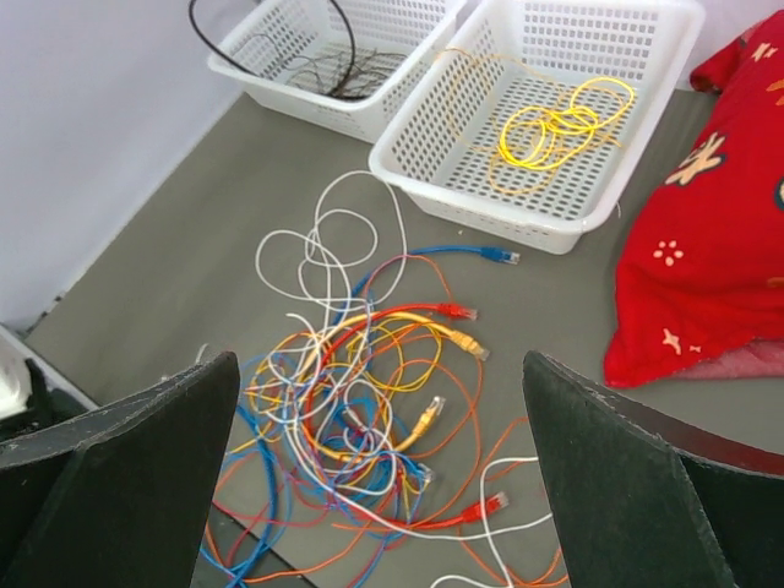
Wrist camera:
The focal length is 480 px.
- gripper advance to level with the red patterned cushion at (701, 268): 0.212 meters
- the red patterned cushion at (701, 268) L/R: Right
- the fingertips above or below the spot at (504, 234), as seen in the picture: Below
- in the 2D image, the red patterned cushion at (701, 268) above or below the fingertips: Above
